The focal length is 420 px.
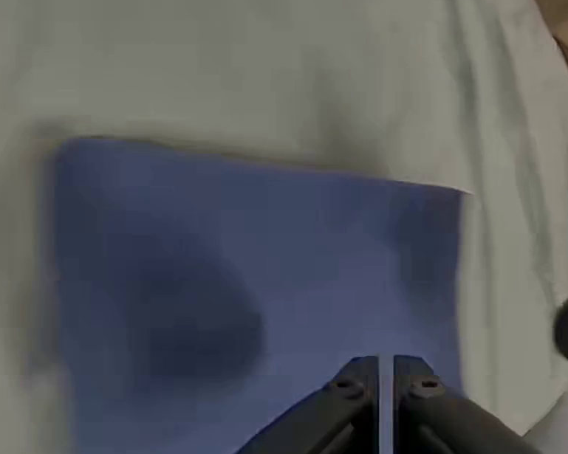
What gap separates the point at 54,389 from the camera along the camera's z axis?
15.4cm

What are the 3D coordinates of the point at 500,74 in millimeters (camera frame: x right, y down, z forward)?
(253, -182, 431)

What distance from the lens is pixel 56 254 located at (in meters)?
0.166

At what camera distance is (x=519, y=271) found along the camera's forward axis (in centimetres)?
34.5

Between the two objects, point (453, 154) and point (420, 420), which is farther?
point (453, 154)

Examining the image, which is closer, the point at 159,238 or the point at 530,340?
the point at 159,238

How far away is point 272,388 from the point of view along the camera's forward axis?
0.639 feet

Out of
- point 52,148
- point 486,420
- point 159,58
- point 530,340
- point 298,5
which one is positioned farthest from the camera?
point 530,340

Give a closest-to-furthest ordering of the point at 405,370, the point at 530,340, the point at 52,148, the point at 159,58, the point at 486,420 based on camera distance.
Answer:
the point at 486,420
the point at 405,370
the point at 52,148
the point at 159,58
the point at 530,340

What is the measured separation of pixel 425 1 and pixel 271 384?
0.392 m

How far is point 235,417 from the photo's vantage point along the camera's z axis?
183mm

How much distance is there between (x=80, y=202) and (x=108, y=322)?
0.168 feet

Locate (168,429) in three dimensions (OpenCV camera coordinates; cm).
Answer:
(-5.3, 8.6, 16.8)

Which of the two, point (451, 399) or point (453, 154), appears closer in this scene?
point (451, 399)

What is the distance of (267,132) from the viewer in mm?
238

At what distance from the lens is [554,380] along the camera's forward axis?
33.4 centimetres

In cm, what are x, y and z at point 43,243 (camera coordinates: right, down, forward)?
(-10.4, 0.9, 16.5)

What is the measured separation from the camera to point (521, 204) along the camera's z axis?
0.377m

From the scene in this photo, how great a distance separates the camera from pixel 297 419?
8.6cm

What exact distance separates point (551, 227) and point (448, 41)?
0.789 feet

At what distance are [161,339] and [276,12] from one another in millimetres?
217

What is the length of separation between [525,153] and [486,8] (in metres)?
0.225

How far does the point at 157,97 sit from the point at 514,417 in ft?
1.143
